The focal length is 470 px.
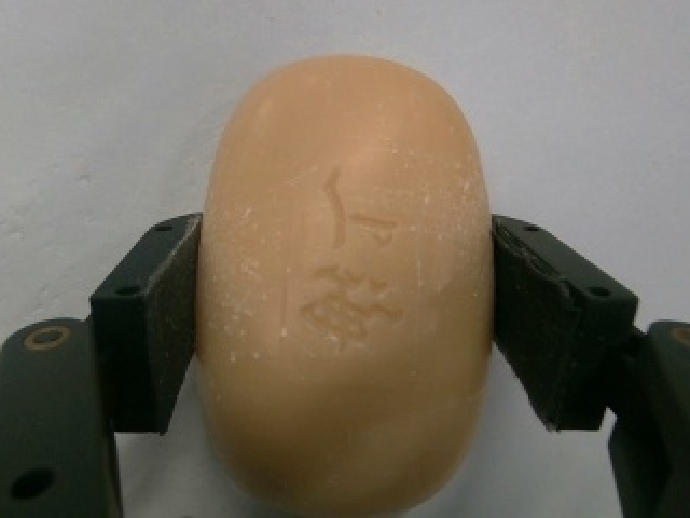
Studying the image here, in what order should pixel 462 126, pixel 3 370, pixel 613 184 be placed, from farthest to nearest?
pixel 613 184, pixel 462 126, pixel 3 370

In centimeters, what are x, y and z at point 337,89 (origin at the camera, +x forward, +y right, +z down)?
(8.6, -0.2, -3.1)

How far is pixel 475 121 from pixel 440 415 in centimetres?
7.5

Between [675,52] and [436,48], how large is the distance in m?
0.064

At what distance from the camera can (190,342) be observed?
0.284 feet

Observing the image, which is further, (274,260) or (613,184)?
(613,184)

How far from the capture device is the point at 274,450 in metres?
0.075

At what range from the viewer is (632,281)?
0.385 ft

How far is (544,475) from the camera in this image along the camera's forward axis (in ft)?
0.352

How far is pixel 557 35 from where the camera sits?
0.416 feet

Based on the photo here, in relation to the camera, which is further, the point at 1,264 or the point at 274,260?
the point at 1,264

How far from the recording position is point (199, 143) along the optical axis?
0.111 m

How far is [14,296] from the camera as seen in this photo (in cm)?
10.0

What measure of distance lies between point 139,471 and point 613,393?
0.304 feet

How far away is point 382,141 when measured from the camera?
8.1 cm

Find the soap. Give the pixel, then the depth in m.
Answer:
(346, 281), 0.075 m

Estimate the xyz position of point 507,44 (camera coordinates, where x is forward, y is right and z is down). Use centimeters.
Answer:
(12.5, 4.2, -5.6)

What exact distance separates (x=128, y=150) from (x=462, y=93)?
0.084 meters
